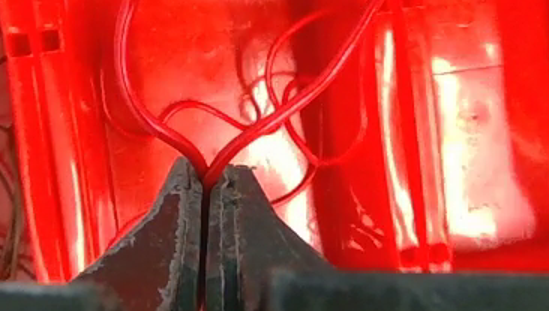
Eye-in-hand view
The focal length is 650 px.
(1) Could you work out the distance between the spot at pixel (x=221, y=238) and the spot at pixel (x=314, y=125) in centimetres? Round it.
Solution: 20 cm
(2) Looking at this photo, what's the depth of the spot at pixel (x=393, y=164) in centimetres? Round it.
Solution: 23 cm or so.
(3) Can you tell if the spot at pixel (x=194, y=265) is closer to the camera than the spot at pixel (x=380, y=146)? Answer yes or no.
Solution: Yes
(4) In this picture, how far from the camera is the spot at pixel (x=212, y=233) in centimetres? Round it.
Solution: Roughly 10 cm.
(5) What's the distance from my viewpoint to the spot at pixel (x=221, y=238) in centimetres? Round it.
Solution: It's roughly 10 cm from the lens.
(6) Looking at this photo, what's the depth of the spot at pixel (x=260, y=161) in centimetres? Round it.
Solution: 30 cm.
